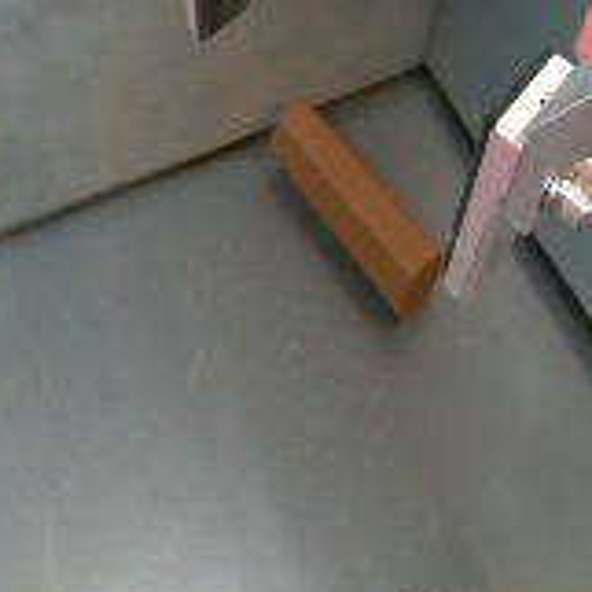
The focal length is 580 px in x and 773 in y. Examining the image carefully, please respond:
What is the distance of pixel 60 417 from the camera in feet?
0.86

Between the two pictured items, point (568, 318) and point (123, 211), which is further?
point (123, 211)

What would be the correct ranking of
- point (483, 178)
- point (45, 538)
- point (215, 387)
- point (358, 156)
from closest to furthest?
point (483, 178) < point (45, 538) < point (215, 387) < point (358, 156)

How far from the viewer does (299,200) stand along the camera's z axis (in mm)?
315

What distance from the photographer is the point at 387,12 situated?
33.3 centimetres

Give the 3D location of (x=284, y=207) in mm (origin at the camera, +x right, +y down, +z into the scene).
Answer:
(-6, -36, 313)

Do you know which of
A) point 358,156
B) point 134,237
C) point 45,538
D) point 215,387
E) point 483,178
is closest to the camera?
point 483,178

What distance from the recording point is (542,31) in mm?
298

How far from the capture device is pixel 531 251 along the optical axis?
0.30 m

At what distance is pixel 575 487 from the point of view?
24.9 centimetres

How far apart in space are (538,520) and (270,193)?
0.579ft

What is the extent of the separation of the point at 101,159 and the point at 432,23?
8.01 inches

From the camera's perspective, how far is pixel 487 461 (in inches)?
10.00

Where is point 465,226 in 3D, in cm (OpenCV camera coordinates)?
(3.6, -1.1, 12.0)

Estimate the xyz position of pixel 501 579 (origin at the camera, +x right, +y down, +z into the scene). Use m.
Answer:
(0.082, 0.084, 0.234)

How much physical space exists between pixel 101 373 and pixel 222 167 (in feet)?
0.36

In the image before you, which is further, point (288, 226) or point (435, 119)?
point (435, 119)

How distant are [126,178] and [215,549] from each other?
155 mm

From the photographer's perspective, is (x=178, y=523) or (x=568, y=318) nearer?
(x=178, y=523)

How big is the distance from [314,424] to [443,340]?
7.0 centimetres

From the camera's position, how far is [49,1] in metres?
0.28

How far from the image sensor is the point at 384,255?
0.875 ft

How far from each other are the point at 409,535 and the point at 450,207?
0.444 feet
